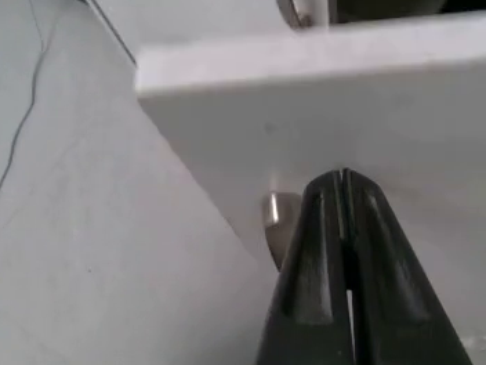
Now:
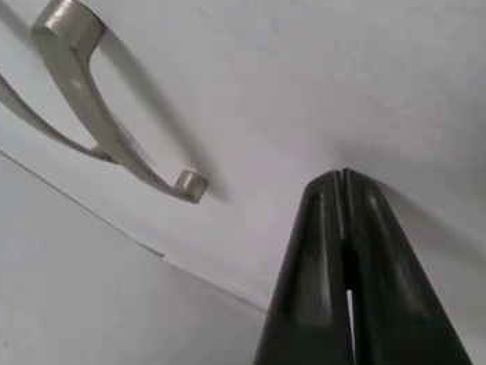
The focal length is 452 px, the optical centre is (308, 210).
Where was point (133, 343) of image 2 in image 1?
[198, 283]
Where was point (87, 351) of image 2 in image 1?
[158, 285]
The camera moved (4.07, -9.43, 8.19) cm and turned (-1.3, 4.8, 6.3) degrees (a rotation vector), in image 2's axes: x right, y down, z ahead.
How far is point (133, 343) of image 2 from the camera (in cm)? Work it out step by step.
Match in image 1: (198, 283)
Lens distortion: small
Corrected for the turn = (198, 283) rotated by (1.3, -4.8, -6.3) degrees = (166, 288)
Parallax in y = 288 - 343 = -55 px
Pixels from centre = 288 - 210 = 78 px
Depth = (focal length · move down - pixels from centre · move ahead) / parallax = (452 · (-9.43) - 78 · 8.19) / (-55) = (-4262.36 - 638.82) / (-55) = -4901.18 / (-55) = 89.1 cm
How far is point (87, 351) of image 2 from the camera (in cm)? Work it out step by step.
Match in image 1: (158, 285)
Lens distortion: small
Corrected for the turn = (158, 285) rotated by (1.3, -4.8, -6.3) degrees = (124, 295)
Parallax in y = 295 - 351 = -56 px
Pixels from centre = 295 - 210 = 85 px
Depth = (focal length · move down - pixels from centre · move ahead) / parallax = (452 · (-9.43) - 85 · 8.19) / (-56) = (-4262.36 - 696.15) / (-56) = -4958.51 / (-56) = 88.5 cm
